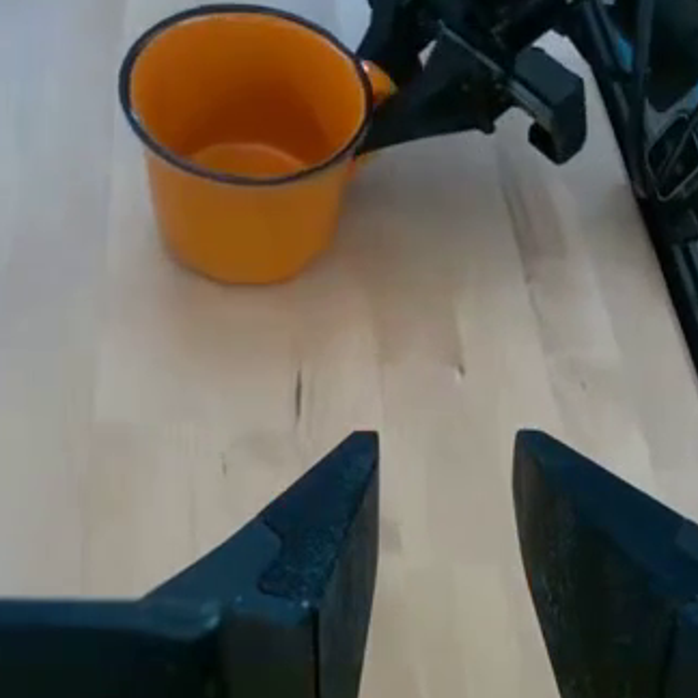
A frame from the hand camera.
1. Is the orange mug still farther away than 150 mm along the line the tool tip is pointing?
Yep
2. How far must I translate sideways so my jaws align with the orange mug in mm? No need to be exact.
Estimate: 82 mm left.
